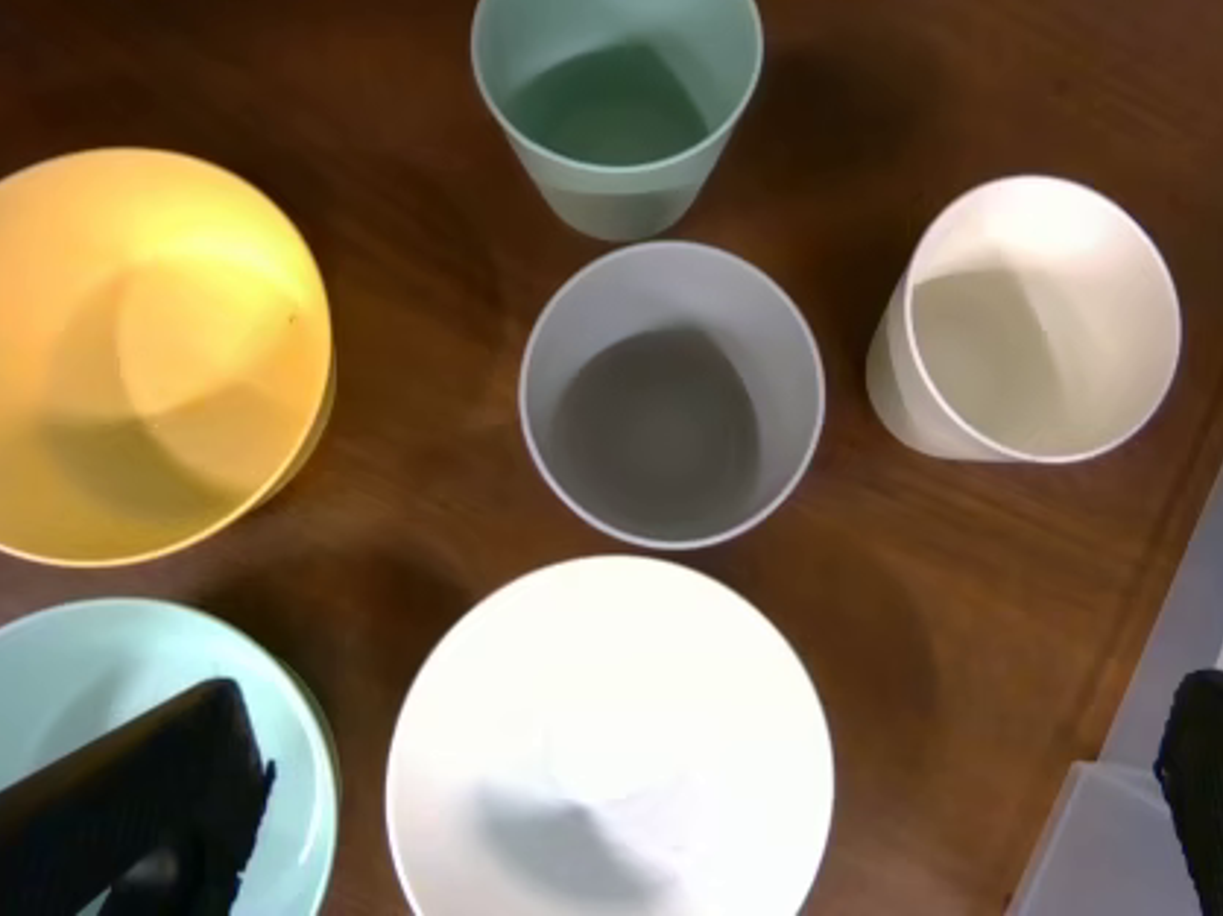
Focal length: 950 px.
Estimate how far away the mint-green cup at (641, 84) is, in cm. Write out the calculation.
Actual size ≈ 8.7 cm
Endpoints: (479, 0), (731, 132)
Size in pixels = √((731 - 479)² + (132 - 0)²) = 284 px
Distance = focal length · actual size / size in pixels = 950 · 8.7 / 284 = 29.1 cm
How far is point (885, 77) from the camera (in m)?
0.352
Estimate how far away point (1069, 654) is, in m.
0.316
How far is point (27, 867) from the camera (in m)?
0.064
